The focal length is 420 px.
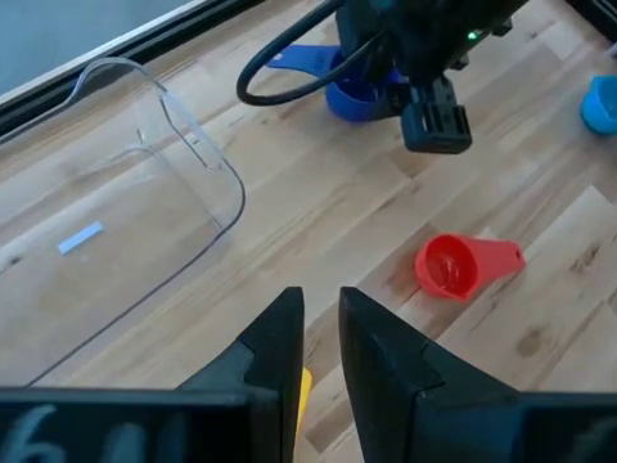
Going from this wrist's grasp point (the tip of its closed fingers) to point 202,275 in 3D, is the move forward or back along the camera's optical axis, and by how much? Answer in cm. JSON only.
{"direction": "forward", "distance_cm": 26.8}

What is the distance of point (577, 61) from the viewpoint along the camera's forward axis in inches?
21.85

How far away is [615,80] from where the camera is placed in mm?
506

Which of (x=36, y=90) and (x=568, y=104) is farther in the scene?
(x=568, y=104)

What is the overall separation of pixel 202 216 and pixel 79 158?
0.437ft

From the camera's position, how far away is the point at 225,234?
1.296ft

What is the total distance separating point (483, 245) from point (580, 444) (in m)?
0.404

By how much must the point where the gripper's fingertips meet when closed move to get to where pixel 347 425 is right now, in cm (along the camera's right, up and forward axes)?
(2.9, -14.8, 25.1)

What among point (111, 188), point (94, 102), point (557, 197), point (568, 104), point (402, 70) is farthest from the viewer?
point (568, 104)

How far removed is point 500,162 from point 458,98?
91mm

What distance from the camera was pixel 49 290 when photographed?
0.349 meters

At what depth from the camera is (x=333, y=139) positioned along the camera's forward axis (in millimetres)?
450

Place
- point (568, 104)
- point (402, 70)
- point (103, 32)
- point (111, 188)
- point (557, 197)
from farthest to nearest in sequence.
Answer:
point (103, 32), point (568, 104), point (557, 197), point (111, 188), point (402, 70)

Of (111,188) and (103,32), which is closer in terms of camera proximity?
(111,188)

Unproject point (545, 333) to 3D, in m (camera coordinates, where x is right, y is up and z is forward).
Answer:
(0.236, -0.102, 0.423)

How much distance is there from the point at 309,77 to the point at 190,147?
6.21 inches

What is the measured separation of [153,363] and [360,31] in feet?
1.017

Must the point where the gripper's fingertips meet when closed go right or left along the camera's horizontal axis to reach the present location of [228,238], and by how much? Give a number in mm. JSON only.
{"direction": "left", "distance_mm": 82}

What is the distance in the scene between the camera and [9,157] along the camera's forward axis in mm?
379

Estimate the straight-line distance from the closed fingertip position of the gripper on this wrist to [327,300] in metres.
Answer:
0.287

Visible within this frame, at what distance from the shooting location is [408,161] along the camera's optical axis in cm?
45.9

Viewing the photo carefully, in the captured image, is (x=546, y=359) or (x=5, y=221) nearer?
(x=5, y=221)

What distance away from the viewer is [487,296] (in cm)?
42.4

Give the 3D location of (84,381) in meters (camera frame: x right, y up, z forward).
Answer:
(-0.186, -0.124, 0.332)

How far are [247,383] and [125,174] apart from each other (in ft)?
1.259

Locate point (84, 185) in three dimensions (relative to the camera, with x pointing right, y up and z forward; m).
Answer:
(-0.213, 0.043, 0.384)

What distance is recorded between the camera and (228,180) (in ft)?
1.355
